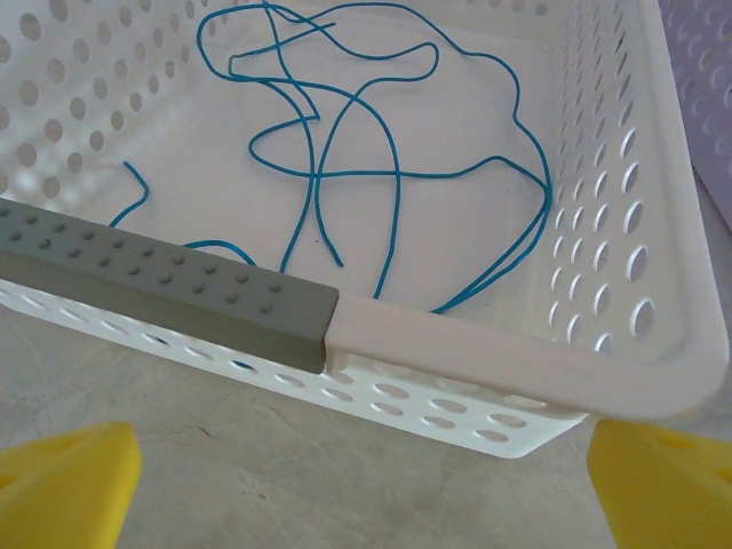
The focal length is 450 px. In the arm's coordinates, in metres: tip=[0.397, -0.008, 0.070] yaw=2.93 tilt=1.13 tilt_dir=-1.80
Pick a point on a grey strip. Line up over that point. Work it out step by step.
Grey strip: pixel (237, 305)
Going straight down, the gripper lands at: (354, 502)
Offset right in the image ≈ -0.023 m
Offset up in the image ≈ 0.012 m
Image right, in the arm's axes = (cos(yaw), sin(yaw)) = (cos(2.93), sin(2.93)) = (-0.978, 0.210)
Image up, in the arm's axes = (-sin(yaw), cos(yaw)) = (-0.210, -0.978)
Move = offset right × image right + offset up × image up = -0.023 × (-0.978, 0.210) + 0.012 × (-0.210, -0.978) = (0.020, -0.017) m
New position = tip + move = (0.397, -0.008) + (0.020, -0.017) = (0.417, -0.025) m
Length of the move = √(0.020² + (-0.017)²) = 0.026 m
Lined up before the move (within 0.02 m)? 0.026 ≥ 0.02, so no
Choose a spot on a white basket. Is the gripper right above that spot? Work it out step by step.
White basket: pixel (105, 85)
Going straight down, the gripper lands at: (354, 502)
Offset right in the image ≈ -0.108 m
Offset up in the image ≈ 0.153 m
Image right, in the arm's axes = (cos(yaw), sin(yaw)) = (cos(2.93), sin(2.93)) = (-0.978, 0.210)
Image up, in the arm's axes = (-sin(yaw), cos(yaw)) = (-0.210, -0.978)
Move = offset right × image right + offset up × image up = -0.108 × (-0.978, 0.210) + 0.153 × (-0.210, -0.978) = (0.073, -0.172) m
New position = tip + move = (0.397, -0.008) + (0.073, -0.172) = (0.470, -0.180) m
Length of the move = √(0.073² + (-0.172)²) = 0.187 m
Lined up (within 0.02 m)? 0.187 ≥ 0.02, so no
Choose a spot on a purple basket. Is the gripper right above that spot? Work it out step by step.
Purple basket: pixel (698, 23)
Going straight down, the gripper lands at: (354, 502)
Offset right in the image ≈ 0.177 m
Offset up in the image ≈ 0.218 m
Image right, in the arm's axes = (cos(yaw), sin(yaw)) = (cos(2.93), sin(2.93)) = (-0.978, 0.210)
Image up, in the arm's axes = (-sin(yaw), cos(yaw)) = (-0.210, -0.978)
Move = offset right × image right + offset up × image up = 0.177 × (-0.978, 0.210) + 0.218 × (-0.210, -0.978) = (-0.219, -0.176) m
New position = tip + move = (0.397, -0.008) + (-0.219, -0.176) = (0.178, -0.184) m
Length of the move = √((-0.219)² + (-0.176)²) = 0.281 m
Lined up (within 0.02 m)? 0.281 ≥ 0.02, so no
